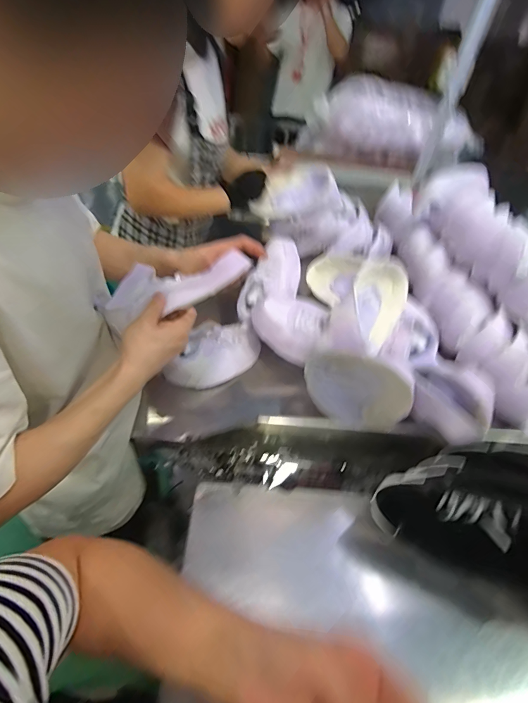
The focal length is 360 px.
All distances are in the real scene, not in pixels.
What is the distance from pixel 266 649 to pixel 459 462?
1.242ft

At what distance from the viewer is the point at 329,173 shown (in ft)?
2.90

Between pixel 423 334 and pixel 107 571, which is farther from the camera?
pixel 423 334

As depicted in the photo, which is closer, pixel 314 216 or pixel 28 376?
pixel 28 376

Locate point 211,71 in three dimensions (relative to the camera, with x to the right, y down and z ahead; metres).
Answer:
(-0.122, -0.645, 0.844)

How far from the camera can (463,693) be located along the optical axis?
0.42 meters

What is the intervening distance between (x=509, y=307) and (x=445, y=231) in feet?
1.12

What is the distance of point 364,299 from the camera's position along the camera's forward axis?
71.6 cm

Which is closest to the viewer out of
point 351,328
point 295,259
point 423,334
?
point 351,328

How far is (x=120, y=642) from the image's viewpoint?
10.99 inches

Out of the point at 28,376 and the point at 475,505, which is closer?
the point at 28,376

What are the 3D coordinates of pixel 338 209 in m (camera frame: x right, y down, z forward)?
(0.212, -0.404, 1.045)

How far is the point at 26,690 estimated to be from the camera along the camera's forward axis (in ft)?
0.68

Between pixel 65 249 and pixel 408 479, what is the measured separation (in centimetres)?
52.3

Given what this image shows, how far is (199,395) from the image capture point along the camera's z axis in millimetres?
672

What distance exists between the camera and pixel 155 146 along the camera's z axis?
2.518 ft

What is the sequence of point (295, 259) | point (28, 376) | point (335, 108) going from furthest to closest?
point (335, 108), point (295, 259), point (28, 376)

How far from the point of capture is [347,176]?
1.51 metres

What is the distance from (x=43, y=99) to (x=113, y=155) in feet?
0.25

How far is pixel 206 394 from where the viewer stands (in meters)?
0.68

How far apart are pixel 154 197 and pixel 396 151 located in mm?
1069

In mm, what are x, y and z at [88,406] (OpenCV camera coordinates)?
(-184, 58, 375)

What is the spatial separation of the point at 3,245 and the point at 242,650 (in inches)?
14.28
